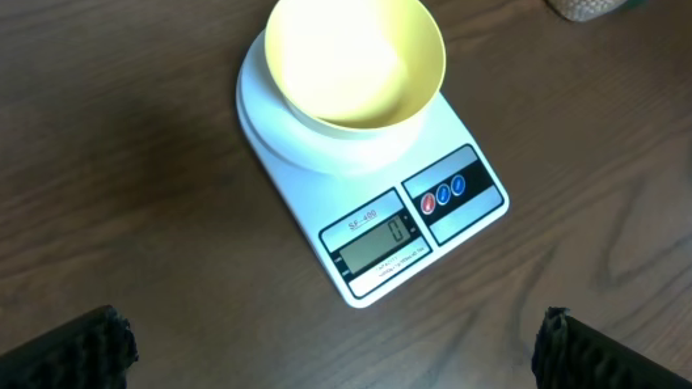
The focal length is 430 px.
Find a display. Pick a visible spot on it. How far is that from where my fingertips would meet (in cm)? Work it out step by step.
Where the fingertips would meet: at (333, 338), depth: about 9.5 cm
Display: at (388, 235), depth: about 30.8 cm
Forward = object depth - fingertip depth = 30.8 - 9.5 = 21.3 cm
Right of the fingertips: about 3.7 cm
Down from the fingertips: about 0.1 cm
Distance = sqrt(forward^2 + right^2 + down^2) = sqrt(21.3^2 + 3.7^2 + 0.1^2) = 21.6 cm
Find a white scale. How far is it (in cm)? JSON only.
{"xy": [388, 207], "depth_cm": 31.2}
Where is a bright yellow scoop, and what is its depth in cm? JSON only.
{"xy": [353, 37], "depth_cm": 32.2}
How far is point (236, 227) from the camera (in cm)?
31.5
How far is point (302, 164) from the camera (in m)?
0.301
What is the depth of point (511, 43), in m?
0.395
